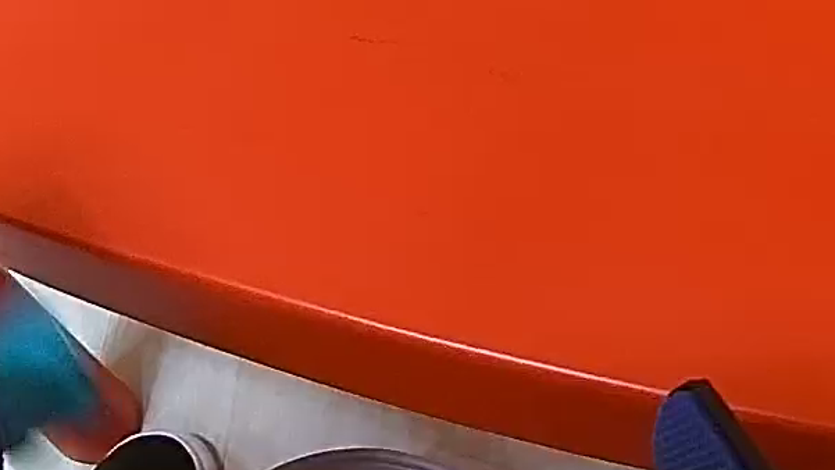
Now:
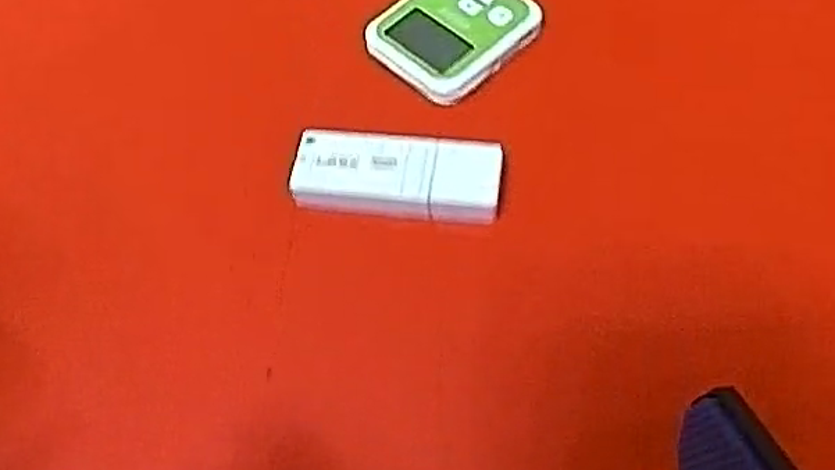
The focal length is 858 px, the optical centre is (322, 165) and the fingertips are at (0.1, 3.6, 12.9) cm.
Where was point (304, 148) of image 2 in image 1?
out of view
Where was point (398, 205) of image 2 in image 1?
out of view
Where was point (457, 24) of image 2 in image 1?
out of view
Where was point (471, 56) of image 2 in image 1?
out of view
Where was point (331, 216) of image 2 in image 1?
out of view
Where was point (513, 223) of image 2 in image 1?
out of view
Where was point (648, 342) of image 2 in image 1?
[651, 32]
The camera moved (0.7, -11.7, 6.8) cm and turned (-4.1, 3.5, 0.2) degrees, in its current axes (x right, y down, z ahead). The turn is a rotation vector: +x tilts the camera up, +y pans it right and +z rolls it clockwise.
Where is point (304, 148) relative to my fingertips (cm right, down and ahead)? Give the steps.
In image 1: out of view, so can't triangulate
Depth by eye ~ 24.1 cm
Right of the camera = (x - centre x) * depth / focal length = (304 - 322) * 24.1 / 858 = -0.5 cm
Down from the camera = (y - centre y) * depth / focal length = (148 - 165) * 24.1 / 858 = -0.5 cm
Offset = (right, down, depth) - fingertips = (-0.5, -0.5, 24.1) - (0.1, 3.6, 12.9) = (-0.6, -4.1, 11.2) cm
If I closed now, would that point be between the fingertips? no
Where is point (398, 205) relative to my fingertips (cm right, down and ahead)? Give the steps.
In image 1: out of view, so can't triangulate
Depth by eye ~ 23.0 cm
Right of the camera = (x - centre x) * depth / focal length = (398 - 322) * 23.0 / 858 = 2.0 cm
Down from the camera = (y - centre y) * depth / focal length = (205 - 165) * 23.0 / 858 = 1.1 cm
Offset = (right, down, depth) - fingertips = (2.0, 1.1, 23.0) - (0.1, 3.6, 12.9) = (1.9, -2.5, 10.1) cm
If I closed now, would that point be between the fingertips? no
